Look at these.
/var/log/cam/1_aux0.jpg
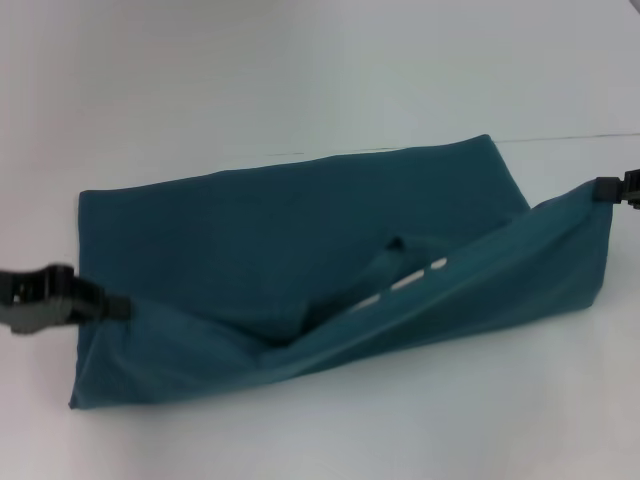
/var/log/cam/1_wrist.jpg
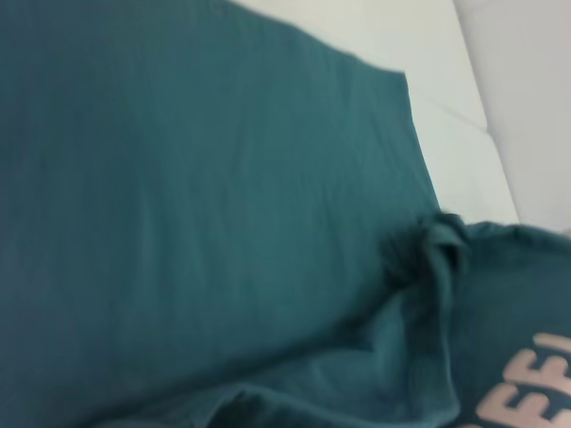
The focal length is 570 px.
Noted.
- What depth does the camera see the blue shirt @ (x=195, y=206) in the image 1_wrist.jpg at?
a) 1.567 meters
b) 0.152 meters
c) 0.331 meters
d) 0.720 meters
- c
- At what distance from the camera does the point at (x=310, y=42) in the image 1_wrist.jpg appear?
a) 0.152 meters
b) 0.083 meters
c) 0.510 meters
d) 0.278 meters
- c
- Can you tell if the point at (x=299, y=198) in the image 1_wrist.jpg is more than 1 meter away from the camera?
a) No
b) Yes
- a
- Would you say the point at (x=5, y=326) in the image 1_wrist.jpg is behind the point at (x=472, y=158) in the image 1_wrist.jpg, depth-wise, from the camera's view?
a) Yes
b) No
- b
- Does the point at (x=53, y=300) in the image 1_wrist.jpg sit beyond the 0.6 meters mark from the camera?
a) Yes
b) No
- b
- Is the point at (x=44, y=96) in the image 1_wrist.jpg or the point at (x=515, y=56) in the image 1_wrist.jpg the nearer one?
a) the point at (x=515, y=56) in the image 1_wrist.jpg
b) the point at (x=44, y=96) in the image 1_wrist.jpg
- b
